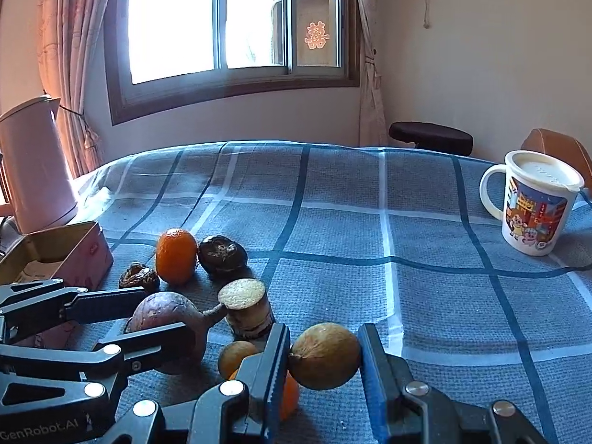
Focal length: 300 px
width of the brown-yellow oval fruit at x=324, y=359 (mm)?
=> Something like 25 millimetres.
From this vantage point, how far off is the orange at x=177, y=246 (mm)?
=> Looks like 221 millimetres.
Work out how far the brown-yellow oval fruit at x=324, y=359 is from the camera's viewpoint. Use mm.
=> Its depth is about 100 millimetres.
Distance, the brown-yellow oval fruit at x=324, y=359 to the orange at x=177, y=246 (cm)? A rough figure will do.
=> Straight line: 17 centimetres.
